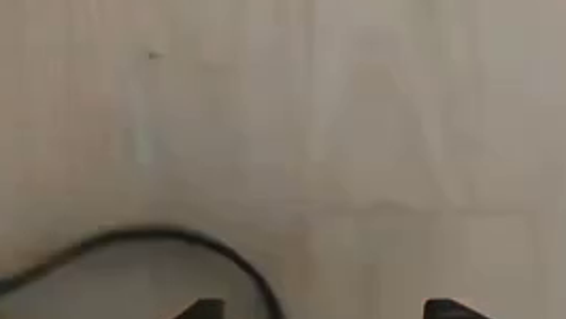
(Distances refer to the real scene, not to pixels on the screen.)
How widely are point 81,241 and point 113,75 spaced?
0.033 meters

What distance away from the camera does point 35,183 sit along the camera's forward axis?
133 mm

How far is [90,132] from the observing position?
0.443 ft

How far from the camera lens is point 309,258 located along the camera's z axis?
0.140m

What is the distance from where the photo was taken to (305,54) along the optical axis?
0.461ft

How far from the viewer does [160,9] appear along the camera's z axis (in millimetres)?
137

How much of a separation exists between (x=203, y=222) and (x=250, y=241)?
10 mm

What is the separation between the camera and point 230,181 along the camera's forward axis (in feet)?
0.454

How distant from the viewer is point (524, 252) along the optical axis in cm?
14.6

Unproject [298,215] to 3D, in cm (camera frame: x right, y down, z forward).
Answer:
(0.3, 1.2, 14.0)

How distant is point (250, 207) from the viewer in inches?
5.47

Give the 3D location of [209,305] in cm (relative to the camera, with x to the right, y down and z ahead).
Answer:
(-1.1, 2.2, 10.1)

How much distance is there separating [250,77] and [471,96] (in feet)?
0.150

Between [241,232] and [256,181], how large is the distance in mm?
11

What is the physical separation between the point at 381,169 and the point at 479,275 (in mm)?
31

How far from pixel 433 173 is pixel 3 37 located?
0.293ft

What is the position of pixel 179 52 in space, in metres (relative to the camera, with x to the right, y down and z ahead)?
(-0.020, -0.021, 0.137)

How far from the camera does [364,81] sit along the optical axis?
14.2 centimetres
